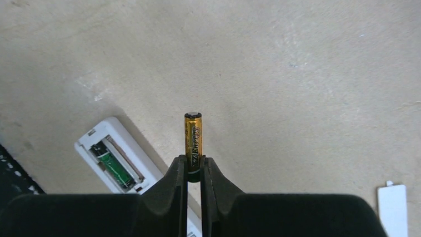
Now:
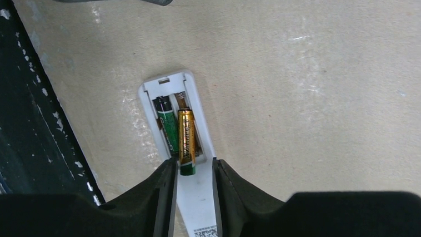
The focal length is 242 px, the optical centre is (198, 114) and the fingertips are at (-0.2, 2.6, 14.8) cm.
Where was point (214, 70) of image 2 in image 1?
[133, 109]
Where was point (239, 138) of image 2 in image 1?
[178, 155]
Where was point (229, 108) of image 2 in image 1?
[158, 133]
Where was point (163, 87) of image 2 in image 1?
[93, 137]
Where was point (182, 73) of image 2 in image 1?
[102, 121]
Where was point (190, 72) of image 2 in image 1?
[111, 118]
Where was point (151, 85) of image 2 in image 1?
[84, 139]
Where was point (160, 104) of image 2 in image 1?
[96, 150]
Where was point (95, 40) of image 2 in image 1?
[41, 122]
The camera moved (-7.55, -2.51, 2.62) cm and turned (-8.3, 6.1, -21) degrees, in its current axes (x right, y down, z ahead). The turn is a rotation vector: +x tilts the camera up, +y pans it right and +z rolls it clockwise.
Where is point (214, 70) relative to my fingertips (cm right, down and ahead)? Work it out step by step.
Same point in image 1: (133, 109)
Lens distortion: small
Without the rotation = (133, 109) rotated by (8.3, -6.1, 21) degrees = (116, 44)
Parallax in x = 116 - 214 = -98 px
Pixels from centre = 116 - 198 = -82 px
Depth = (focal length * move right - pixels from centre * move ahead) / parallax = (242 * (-7.55) - (-82) * 2.62) / (-98) = (-1827.1 - (-214.84)) / (-98) = -1612.26 / (-98) = 16.5 cm
Right of the camera = (x - centre x) * depth / focal length = (214 - 198) * 16.5 / 242 = 1.1 cm
Down from the camera = (y - centre y) * depth / focal length = (70 - 114) * 16.5 / 242 = -3.0 cm
Offset = (right, down, depth) - fingertips = (1.1, -3.0, 16.5) - (-0.2, 2.6, 14.8) = (1.3, -5.6, 1.7) cm
Would closing now pinch that exact spot? no
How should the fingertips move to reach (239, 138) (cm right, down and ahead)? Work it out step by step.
Same point in image 1: (178, 155)
Lens distortion: small
Without the rotation = (178, 155) rotated by (8.3, -6.1, 21) degrees = (145, 106)
Parallax in x = 145 - 239 = -94 px
Pixels from centre = 145 - 198 = -53 px
Depth = (focal length * move right - pixels from centre * move ahead) / parallax = (242 * (-7.55) - (-53) * 2.62) / (-94) = (-1827.1 - (-138.86)) / (-94) = -1688.24 / (-94) = 18.0 cm
Right of the camera = (x - centre x) * depth / focal length = (239 - 198) * 18.0 / 242 = 3.0 cm
Down from the camera = (y - centre y) * depth / focal length = (138 - 114) * 18.0 / 242 = 1.8 cm
Offset = (right, down, depth) - fingertips = (3.0, 1.8, 18.0) - (-0.2, 2.6, 14.8) = (3.2, -0.8, 3.2) cm
Would closing now pinch that exact spot? no
